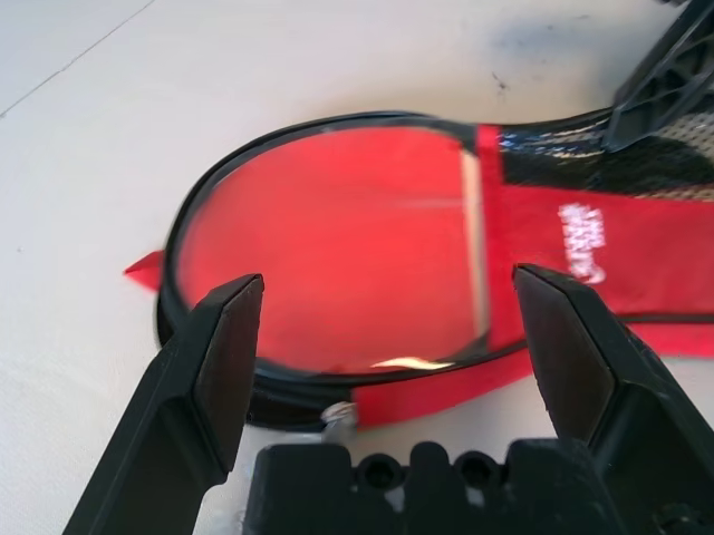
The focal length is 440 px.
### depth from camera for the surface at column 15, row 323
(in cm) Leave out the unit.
22.0

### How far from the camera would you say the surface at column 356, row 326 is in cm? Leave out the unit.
19.5

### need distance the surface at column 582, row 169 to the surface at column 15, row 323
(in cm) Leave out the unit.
29.3

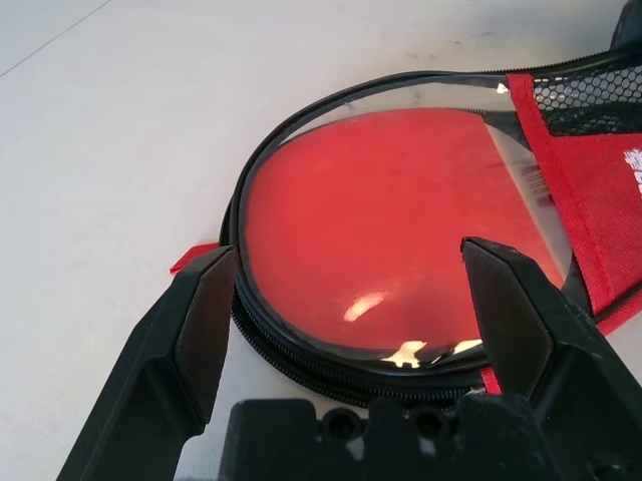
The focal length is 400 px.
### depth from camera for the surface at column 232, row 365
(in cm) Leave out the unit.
17.9

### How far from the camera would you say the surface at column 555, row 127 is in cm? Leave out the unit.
20.6

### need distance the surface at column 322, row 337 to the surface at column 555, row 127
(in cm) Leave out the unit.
16.3

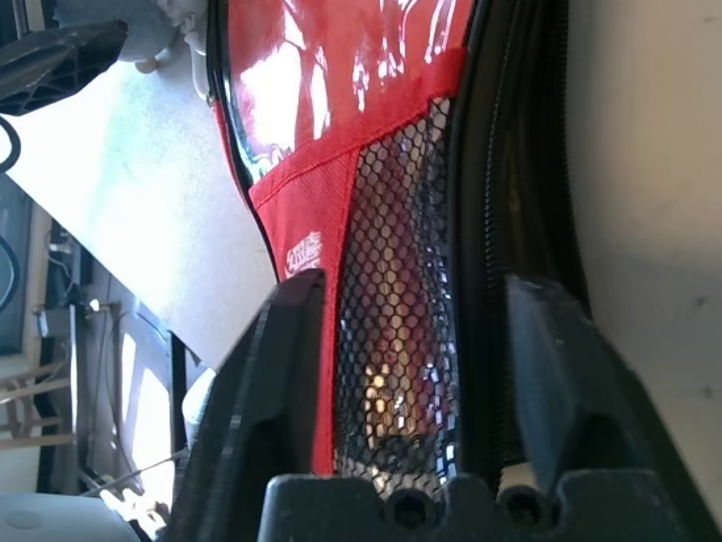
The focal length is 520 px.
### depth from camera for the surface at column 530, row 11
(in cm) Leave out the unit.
12.7

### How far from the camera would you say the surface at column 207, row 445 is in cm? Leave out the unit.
7.0

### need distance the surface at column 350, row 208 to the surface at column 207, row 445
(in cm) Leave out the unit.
9.8

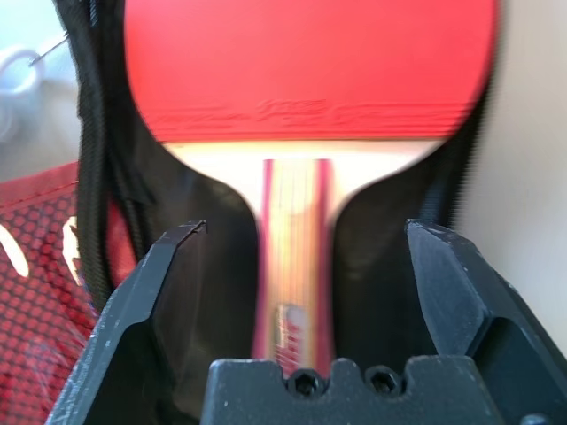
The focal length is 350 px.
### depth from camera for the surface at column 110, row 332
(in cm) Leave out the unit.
7.0

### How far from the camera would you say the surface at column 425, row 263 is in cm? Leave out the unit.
10.6

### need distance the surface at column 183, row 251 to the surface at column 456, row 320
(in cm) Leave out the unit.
7.5

